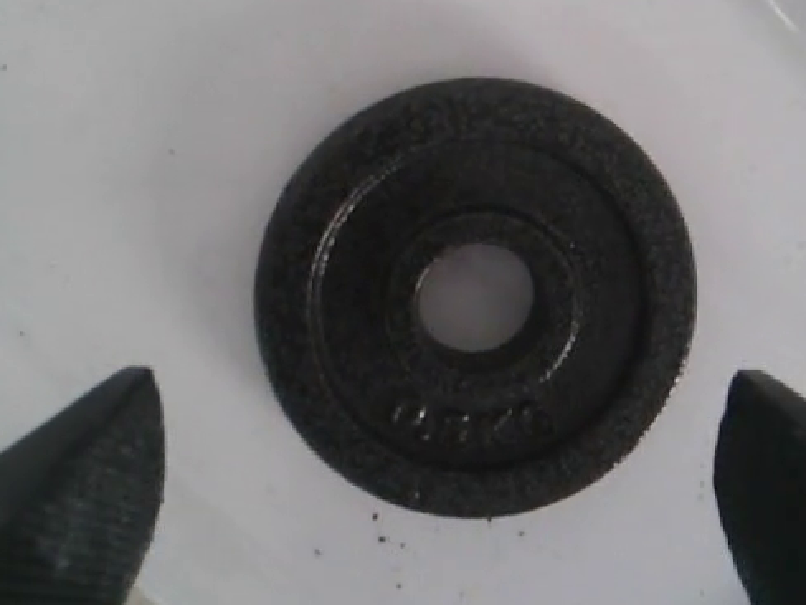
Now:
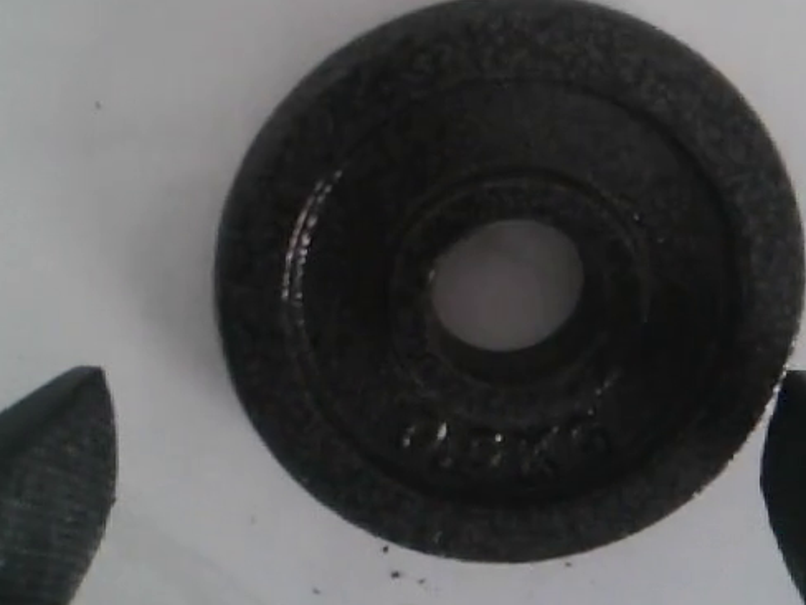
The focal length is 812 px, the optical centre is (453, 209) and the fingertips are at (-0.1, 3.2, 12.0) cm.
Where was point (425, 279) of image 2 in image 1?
[414, 286]
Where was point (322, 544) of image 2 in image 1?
[324, 509]
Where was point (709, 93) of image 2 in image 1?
[622, 153]
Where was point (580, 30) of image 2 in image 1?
[531, 105]
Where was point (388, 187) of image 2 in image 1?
[389, 217]
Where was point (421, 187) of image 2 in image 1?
[413, 217]
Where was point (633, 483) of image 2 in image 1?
[568, 454]
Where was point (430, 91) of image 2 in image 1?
[422, 146]
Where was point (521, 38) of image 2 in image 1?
[488, 109]
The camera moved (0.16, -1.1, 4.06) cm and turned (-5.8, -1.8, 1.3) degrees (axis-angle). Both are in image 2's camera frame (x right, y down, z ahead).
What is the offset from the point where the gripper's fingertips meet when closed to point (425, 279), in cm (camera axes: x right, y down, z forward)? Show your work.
In image 1: (414, 286)
Lens distortion: small
With the camera's turn undone = (414, 286) rotated by (5.8, 1.8, -1.3) degrees = (440, 204)
Shift in y = 204 - 279 = -75 px
Pixels from centre = 204 - 209 = -5 px
Depth = (focal length * move down - pixels from centre * move ahead) / shift = (812 * (-1.1) - (-5) * 4.06) / (-75) = (-893.2 - (-20.3)) / (-75) = -872.9 / (-75) = 11.6 cm
Right of the camera = (x - centre x) * depth / focal length = (425 - 453) * 11.6 / 812 = -0.4 cm
Down from the camera = (y - centre y) * depth / focal length = (279 - 209) * 11.6 / 812 = 1.0 cm
From the fingertips = (right, down, depth) - fingertips = (-0.4, 1.0, 11.6) - (-0.1, 3.2, 12.0) = (-0.3, -2.2, -0.4) cm
Is that point where the fingertips would close? no
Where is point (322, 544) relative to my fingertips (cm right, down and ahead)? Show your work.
In image 1: (324, 509)
Lens distortion: small
With the camera's turn undone = (324, 509) rotated by (5.8, 1.8, -1.3) degrees = (359, 420)
Shift in y = 420 - 544 = -124 px
Pixels from centre = 420 - 209 = 211 px
Depth = (focal length * move down - pixels from centre * move ahead) / shift = (812 * (-1.1) - 211 * 4.06) / (-124) = (-893.2 - 856.66) / (-124) = -1749.86 / (-124) = 14.1 cm
Right of the camera = (x - centre x) * depth / focal length = (322 - 453) * 14.1 / 812 = -2.3 cm
Down from the camera = (y - centre y) * depth / focal length = (544 - 209) * 14.1 / 812 = 5.8 cm
From the fingertips = (right, down, depth) - fingertips = (-2.3, 5.8, 14.1) - (-0.1, 3.2, 12.0) = (-2.2, 2.6, 2.1) cm
Is that point where the fingertips would close? no
